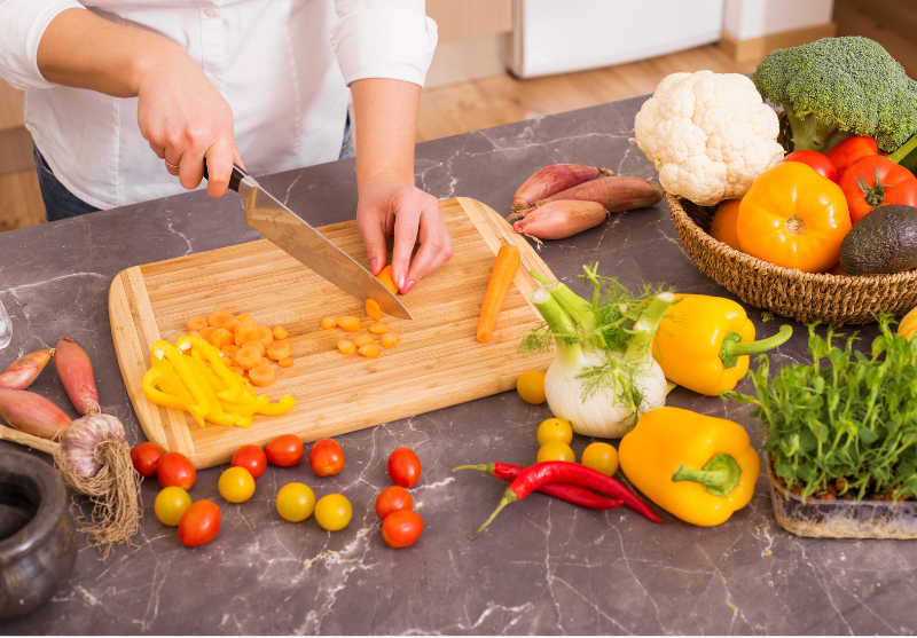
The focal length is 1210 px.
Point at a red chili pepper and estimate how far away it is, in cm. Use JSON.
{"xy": [566, 477], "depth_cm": 103.0}
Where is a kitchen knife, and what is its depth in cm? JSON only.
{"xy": [310, 244], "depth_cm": 121.4}
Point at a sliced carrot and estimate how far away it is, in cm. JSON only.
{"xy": [498, 289], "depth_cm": 122.2}
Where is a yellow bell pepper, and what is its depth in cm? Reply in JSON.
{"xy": [708, 343], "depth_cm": 108.3}
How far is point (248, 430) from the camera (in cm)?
110.4
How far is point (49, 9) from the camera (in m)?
1.236
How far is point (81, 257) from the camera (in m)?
1.340
